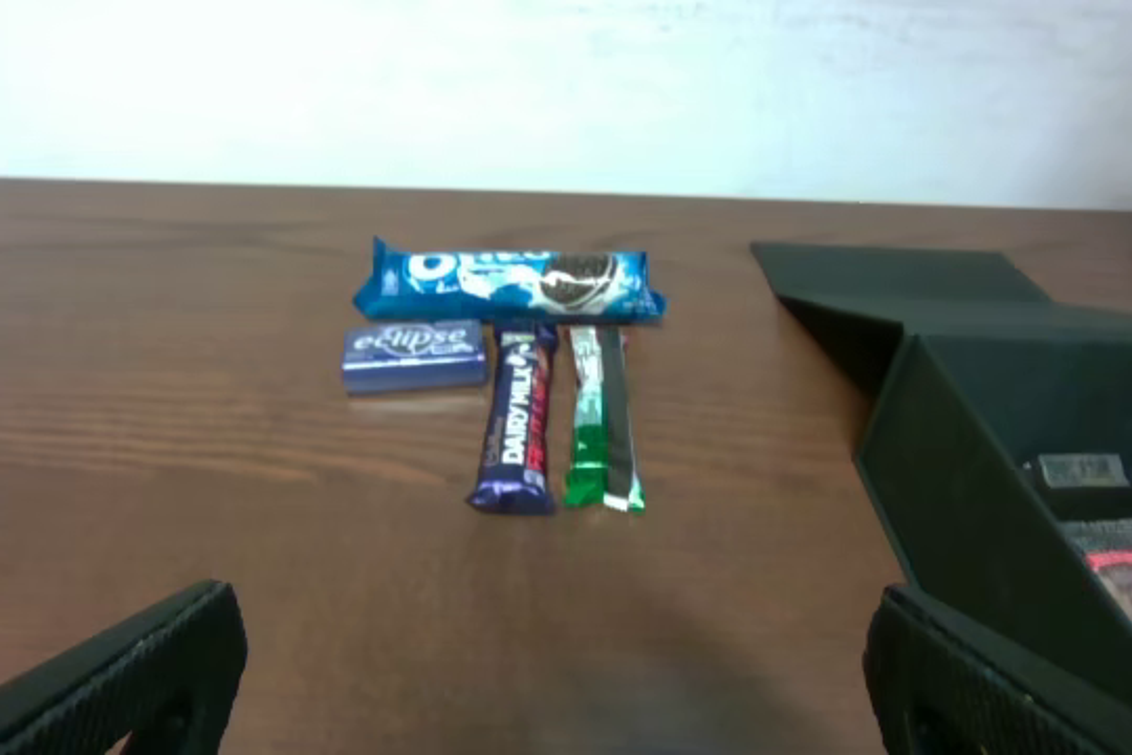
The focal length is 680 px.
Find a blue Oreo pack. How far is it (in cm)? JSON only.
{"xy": [548, 286], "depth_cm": 41.0}
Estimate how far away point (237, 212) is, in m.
0.564
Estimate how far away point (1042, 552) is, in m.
0.227
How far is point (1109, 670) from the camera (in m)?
0.199
